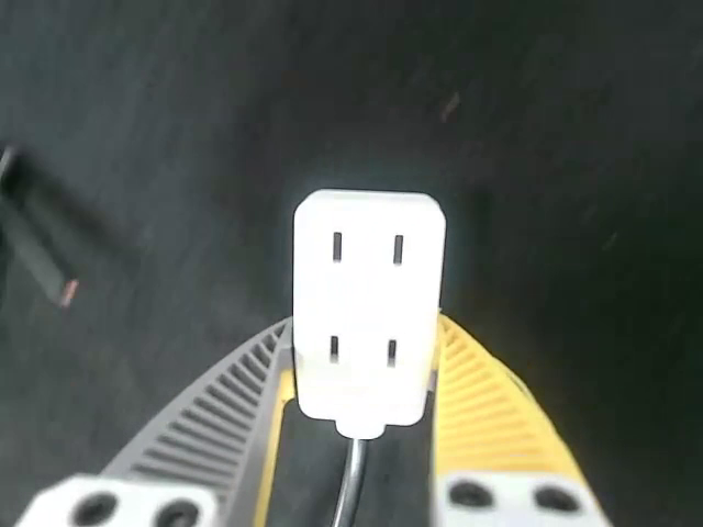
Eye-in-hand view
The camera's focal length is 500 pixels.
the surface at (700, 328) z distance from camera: 5 in.
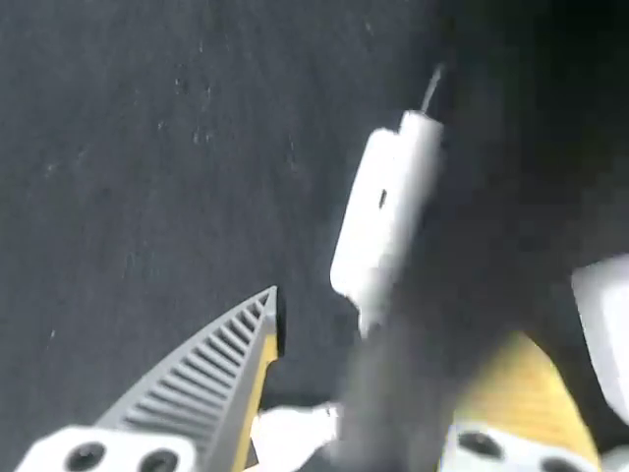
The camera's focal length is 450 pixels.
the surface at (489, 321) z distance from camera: 6 in.
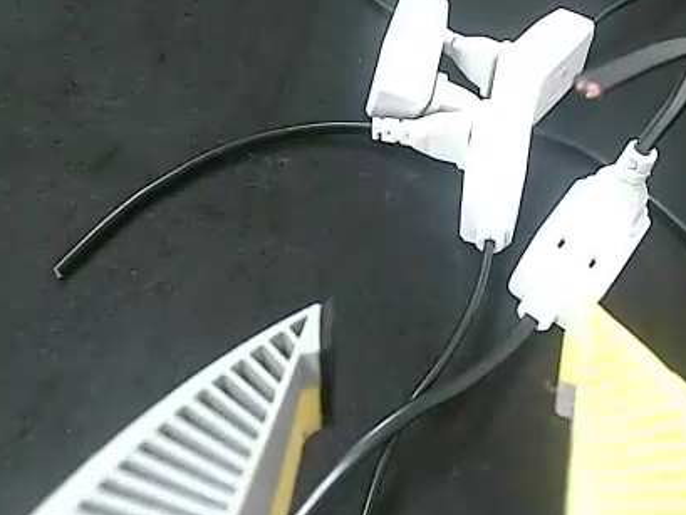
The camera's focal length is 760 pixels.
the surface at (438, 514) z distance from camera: 9 in.
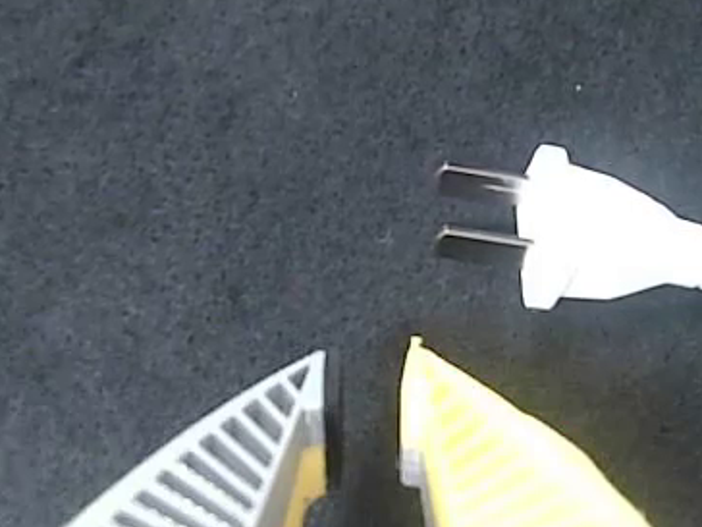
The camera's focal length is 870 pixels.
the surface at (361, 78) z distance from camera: 6 in.
